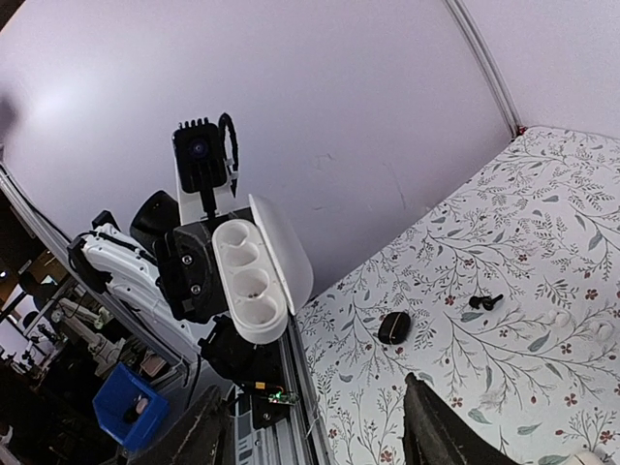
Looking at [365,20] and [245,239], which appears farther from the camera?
[365,20]

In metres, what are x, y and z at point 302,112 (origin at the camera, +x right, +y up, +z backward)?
(-0.017, 0.231, -0.620)

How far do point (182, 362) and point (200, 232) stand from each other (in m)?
0.682

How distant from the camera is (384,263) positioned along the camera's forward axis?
2.049 ft

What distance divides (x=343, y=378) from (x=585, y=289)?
0.360 m

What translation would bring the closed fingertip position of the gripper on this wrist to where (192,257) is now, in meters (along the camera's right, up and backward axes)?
(-0.081, 0.035, -0.118)

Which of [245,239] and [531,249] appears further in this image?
[531,249]

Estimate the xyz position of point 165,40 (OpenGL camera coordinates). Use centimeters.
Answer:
(-28.0, 36.5, -51.9)

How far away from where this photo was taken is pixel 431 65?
626 millimetres

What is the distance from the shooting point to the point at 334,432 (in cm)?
38.7

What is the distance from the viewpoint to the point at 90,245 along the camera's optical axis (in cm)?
41.7

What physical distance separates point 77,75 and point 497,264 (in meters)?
0.836

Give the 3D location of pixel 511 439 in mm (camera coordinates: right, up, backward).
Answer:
(202, -210, -244)

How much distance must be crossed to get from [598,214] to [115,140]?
0.851 m

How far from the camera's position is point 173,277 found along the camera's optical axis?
0.744 ft

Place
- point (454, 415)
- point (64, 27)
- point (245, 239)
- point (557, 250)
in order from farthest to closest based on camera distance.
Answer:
point (64, 27) → point (557, 250) → point (245, 239) → point (454, 415)

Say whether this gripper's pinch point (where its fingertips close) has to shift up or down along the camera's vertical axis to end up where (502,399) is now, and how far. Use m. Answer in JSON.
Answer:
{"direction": "down", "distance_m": 0.132}

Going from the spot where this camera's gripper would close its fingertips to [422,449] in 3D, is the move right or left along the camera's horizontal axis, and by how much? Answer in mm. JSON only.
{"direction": "right", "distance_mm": 30}

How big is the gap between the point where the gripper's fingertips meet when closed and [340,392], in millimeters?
395

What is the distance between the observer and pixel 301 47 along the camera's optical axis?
22.57 inches

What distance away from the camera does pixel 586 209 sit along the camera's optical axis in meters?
0.379

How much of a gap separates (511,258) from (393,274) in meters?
0.217

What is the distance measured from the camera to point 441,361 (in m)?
0.379

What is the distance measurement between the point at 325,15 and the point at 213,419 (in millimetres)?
677

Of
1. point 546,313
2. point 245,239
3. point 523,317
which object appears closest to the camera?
point 245,239

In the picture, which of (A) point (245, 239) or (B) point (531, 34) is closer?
(A) point (245, 239)

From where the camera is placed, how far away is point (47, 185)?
1.830 ft
